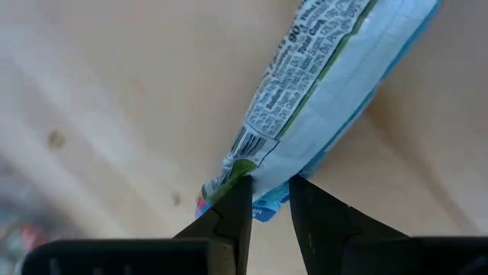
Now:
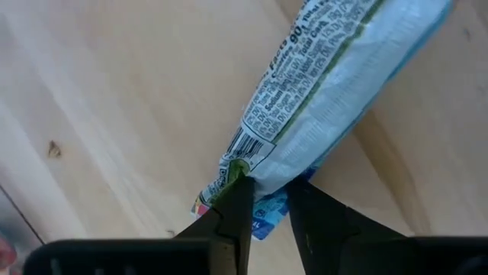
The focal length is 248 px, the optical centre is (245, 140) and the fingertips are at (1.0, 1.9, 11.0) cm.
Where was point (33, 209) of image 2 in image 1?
[55, 196]
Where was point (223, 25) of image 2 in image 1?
out of view
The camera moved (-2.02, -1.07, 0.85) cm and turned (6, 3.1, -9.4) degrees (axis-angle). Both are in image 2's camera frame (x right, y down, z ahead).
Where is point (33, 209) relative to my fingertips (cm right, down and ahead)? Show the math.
Match in image 1: (55, 196)
Lens distortion: small
Without the rotation = (55, 196) rotated by (-6, -3.1, 9.4) degrees = (18, 192)
Shift in y = 192 - 209 = -17 px
Pixels from centre = 192 - 140 = 52 px
Depth = (focal length * move down - pixels from centre * move ahead) / shift = (248 * (-1.07) - 52 * 0.85) / (-17) = (-265.36 - 44.2) / (-17) = -309.56 / (-17) = 18.2 cm
Right of the camera: about -15.8 cm
Down from the camera: about 5.2 cm
From the fingertips = (right, down, depth) - fingertips = (-15.8, 5.2, 18.2) - (1.0, 1.9, 11.0) = (-16.8, 3.3, 7.2) cm
Between the fingers? no
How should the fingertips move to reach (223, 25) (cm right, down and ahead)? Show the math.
Match in image 1: out of view, so can't triangulate
Estimated depth: about 9.0 cm
Right of the camera = (x - centre x) * depth / focal length = (223 - 245) * 9.0 / 248 = -0.8 cm
Down from the camera = (y - centre y) * depth / focal length = (25 - 140) * 9.0 / 248 = -4.2 cm
From the fingertips = (right, down, depth) - fingertips = (-0.8, -4.2, 9.0) - (1.0, 1.9, 11.0) = (-1.8, -6.1, -2.0) cm
Between the fingers? no
